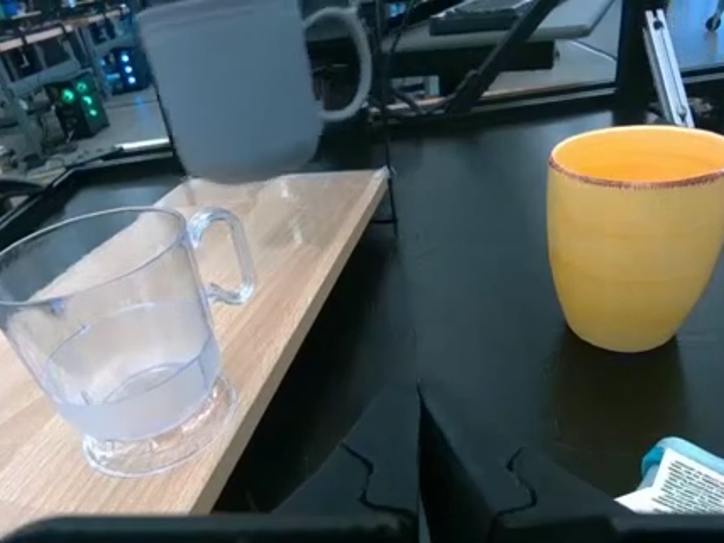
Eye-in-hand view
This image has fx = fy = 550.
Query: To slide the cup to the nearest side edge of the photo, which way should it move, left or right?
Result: Right
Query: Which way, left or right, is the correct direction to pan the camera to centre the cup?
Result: Right
